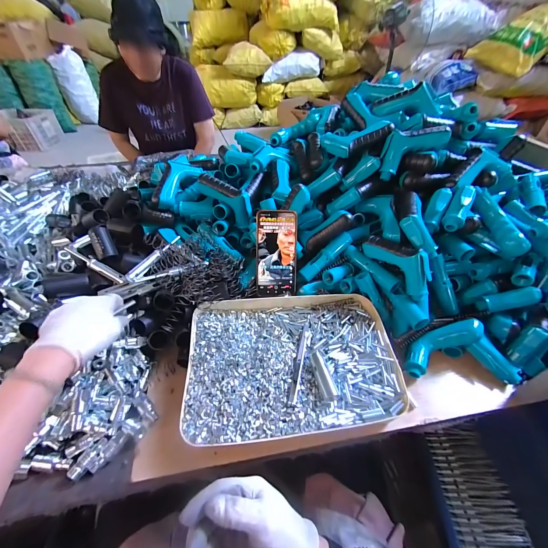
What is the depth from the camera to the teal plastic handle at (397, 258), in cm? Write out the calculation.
Edge pixels: (369, 238), (427, 292)
Physical size across the line of sight ≈ 14.5 cm
Apparent size = √((427 - 369)² + (292 - 238)²) = 79 px
Focal length ≈ 260 px
Depth = focal length × physical size / apparent size = 260 × 14.5 / 79 = 47.7 cm
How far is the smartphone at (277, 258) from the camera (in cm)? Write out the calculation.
Edge pixels: (276, 210), (276, 296)
Physical size across the line of sight ≈ 16.6 cm
Apparent size = 296 - 210 = 86 px
Depth = focal length × physical size / apparent size = 260 × 16.6 / 86 = 50.2 cm
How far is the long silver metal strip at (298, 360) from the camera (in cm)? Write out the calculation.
Edge pixels: (306, 324), (291, 406)
Physical size across the line of sight ≈ 13.2 cm
Apparent size = √((306 - 291)² + (406 - 324)²) = 83 px
Depth = focal length × physical size / apparent size = 260 × 13.2 / 83 = 41.3 cm
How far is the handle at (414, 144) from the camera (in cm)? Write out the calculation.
Edge pixels: (379, 170), (450, 128)
Physical size across the line of sight ≈ 16.1 cm
Apparent size = √((450 - 379)² + (170 - 128)²) = 82 px
Depth = focal length × physical size / apparent size = 260 × 16.1 / 82 = 51.0 cm
